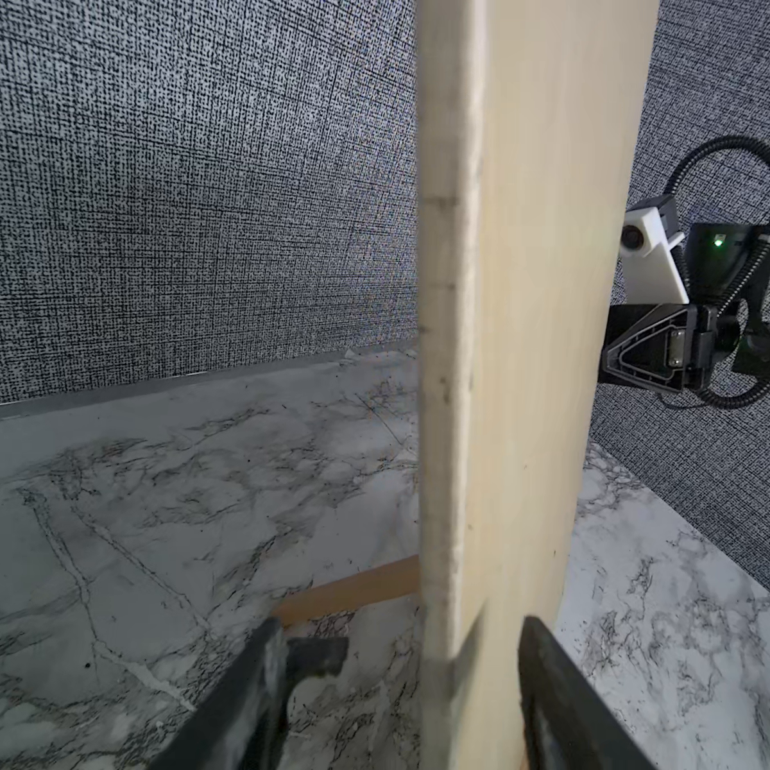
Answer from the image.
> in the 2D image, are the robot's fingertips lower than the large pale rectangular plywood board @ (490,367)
yes
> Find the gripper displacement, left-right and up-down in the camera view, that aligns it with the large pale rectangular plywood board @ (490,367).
0.6 inches to the right, 2.3 inches up
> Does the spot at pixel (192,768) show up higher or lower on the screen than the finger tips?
lower
